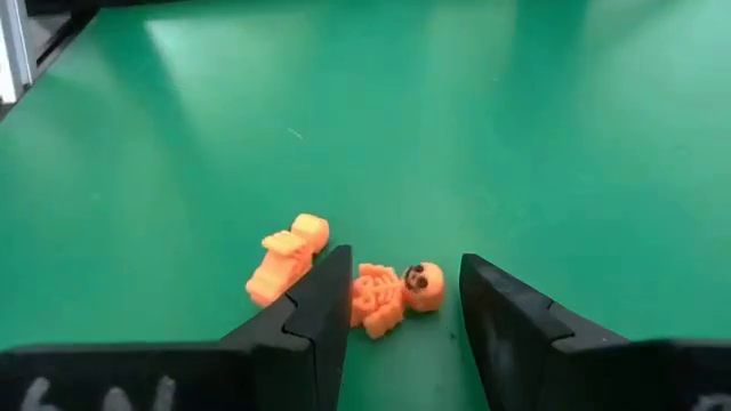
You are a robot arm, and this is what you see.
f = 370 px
Report the point-to-point distance between the surface at x=62, y=39 and the surface at x=200, y=163. (in centimeters) Answer: 16.5
Report the point-to-point distance between the surface at x=41, y=275 and the surface at x=653, y=153. (in centimeters) Answer: 21.8
Report the point-to-point distance between the surface at x=459, y=38 and the surface at x=556, y=248. (in centimeters) Answer: 12.2
Who is nearer to the camera, the surface at x=556, y=248 or the surface at x=200, y=163? Answer: surface at x=556, y=248
How far from the camera would you say the surface at x=62, y=39 is, in centimeters? Answer: 22.4
Given the surface at x=459, y=38 and the surface at x=653, y=153, return the one closer to the camera. Answer: surface at x=653, y=153
Find the depth of the surface at x=193, y=105. (in centimeters) Answer: 17.3
Determine whether the surface at x=41, y=275 is located at a distance greater than 20 cm from the camera. (yes/no) Answer: no
